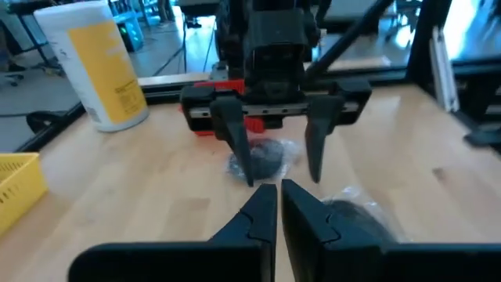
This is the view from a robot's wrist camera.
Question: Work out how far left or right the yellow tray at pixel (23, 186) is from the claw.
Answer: 31.3 centimeters to the left

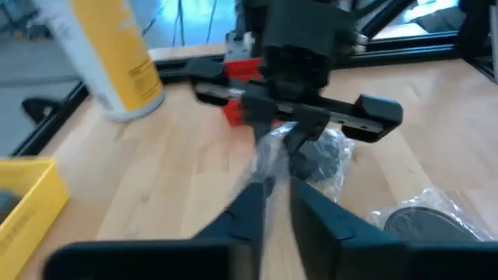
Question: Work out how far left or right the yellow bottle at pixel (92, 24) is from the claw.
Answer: 21.6 centimeters to the left

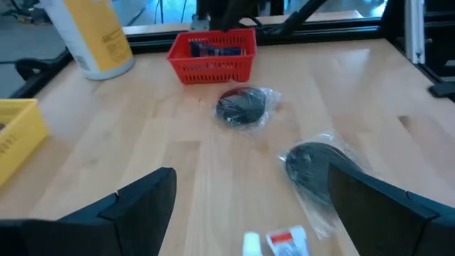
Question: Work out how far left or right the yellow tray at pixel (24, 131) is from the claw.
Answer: 30.0 centimeters to the left

